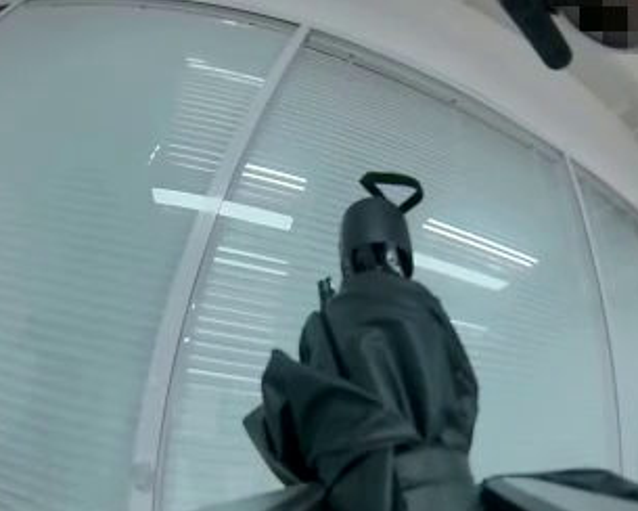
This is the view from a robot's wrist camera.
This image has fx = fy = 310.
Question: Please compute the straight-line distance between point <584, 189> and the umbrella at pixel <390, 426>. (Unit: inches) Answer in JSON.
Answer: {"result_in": 63.7}

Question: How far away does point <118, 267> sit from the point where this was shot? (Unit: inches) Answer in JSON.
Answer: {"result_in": 18.5}

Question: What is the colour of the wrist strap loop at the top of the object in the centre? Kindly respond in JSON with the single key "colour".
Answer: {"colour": "black"}

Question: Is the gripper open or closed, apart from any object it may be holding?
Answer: The gripper's jaws appear to be apart, so it is open to some extent.

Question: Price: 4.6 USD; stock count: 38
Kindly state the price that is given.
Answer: The price given is 4.6 USD.

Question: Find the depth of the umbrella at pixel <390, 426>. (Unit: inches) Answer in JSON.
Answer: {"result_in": 3.4}

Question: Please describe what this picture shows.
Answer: The picture shows a folded black umbrella held upright, handle end uppermost, in front of large glass panels with horizontal blinds and reflected ceiling lights.

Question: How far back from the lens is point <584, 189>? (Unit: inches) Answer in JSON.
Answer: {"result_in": 45.2}

